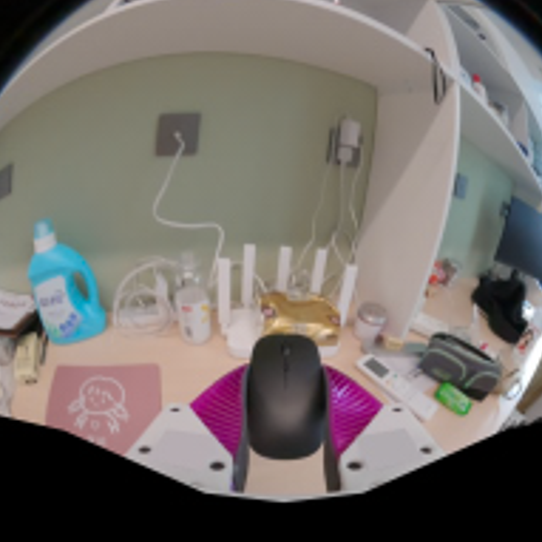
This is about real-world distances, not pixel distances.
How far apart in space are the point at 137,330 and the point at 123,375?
136mm

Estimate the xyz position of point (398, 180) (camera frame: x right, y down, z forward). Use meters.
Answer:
(0.280, -0.205, 0.473)

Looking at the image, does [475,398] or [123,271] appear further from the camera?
[123,271]

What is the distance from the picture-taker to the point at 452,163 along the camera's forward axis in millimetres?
326

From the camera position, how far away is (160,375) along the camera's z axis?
39.6 centimetres

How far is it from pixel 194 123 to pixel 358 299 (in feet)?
1.932

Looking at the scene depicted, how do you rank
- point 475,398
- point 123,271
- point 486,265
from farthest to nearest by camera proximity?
1. point 486,265
2. point 123,271
3. point 475,398

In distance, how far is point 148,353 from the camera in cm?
44.2

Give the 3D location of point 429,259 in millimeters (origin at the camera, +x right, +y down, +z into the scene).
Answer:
(309, -24, 413)

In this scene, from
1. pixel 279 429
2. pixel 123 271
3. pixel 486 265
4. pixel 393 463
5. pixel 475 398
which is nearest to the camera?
pixel 393 463

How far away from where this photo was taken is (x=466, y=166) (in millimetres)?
655

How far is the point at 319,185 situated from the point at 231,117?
0.845ft

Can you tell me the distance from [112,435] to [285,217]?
57.1 centimetres

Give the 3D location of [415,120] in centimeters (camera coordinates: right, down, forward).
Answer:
(29.9, -32.3, 38.4)

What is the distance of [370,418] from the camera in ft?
0.284

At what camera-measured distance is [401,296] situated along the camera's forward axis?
1.624ft

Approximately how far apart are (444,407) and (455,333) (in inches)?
9.32

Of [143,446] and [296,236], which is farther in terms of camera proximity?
[296,236]

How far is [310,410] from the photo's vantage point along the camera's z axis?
0.112 meters

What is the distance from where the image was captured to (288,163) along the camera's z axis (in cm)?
51.4

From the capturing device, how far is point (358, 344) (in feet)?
1.699

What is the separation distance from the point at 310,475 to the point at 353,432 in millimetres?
282

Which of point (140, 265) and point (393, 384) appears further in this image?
point (140, 265)
